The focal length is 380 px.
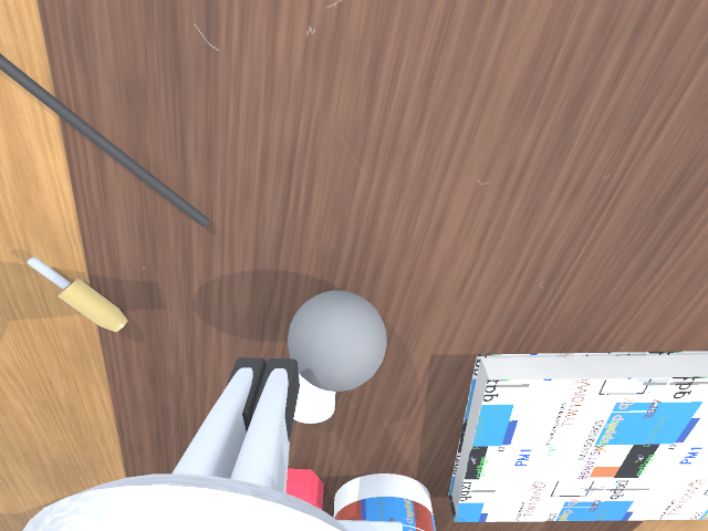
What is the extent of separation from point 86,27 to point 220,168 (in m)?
0.058

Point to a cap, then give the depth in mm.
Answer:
(313, 403), 196 mm

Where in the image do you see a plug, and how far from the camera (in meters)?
(83, 299), 0.169 meters

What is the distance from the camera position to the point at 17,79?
0.127m

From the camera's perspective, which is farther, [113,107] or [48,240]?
[48,240]

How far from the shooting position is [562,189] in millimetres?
152

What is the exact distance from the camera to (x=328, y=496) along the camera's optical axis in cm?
27.2

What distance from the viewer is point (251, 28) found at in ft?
0.404

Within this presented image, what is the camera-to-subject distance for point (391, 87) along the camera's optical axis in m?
0.132

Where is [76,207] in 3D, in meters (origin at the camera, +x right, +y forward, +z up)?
(-0.114, 0.156, 0.024)

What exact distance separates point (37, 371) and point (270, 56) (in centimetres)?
21.0

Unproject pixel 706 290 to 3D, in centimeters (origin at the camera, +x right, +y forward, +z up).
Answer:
(16.6, 17.8, -1.2)

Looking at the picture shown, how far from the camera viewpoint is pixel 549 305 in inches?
7.19

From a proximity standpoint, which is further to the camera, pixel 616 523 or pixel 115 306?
pixel 616 523

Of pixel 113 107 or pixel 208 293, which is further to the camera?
pixel 208 293

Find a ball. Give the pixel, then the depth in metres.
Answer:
[336, 341], 0.144 metres

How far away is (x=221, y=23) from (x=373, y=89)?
0.175 feet

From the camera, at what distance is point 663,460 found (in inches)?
8.60

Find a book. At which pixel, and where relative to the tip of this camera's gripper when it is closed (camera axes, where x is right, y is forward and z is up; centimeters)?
(584,438), offset (15.8, 6.7, -5.5)

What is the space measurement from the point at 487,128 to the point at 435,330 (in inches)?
3.84

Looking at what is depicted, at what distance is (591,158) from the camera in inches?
5.73
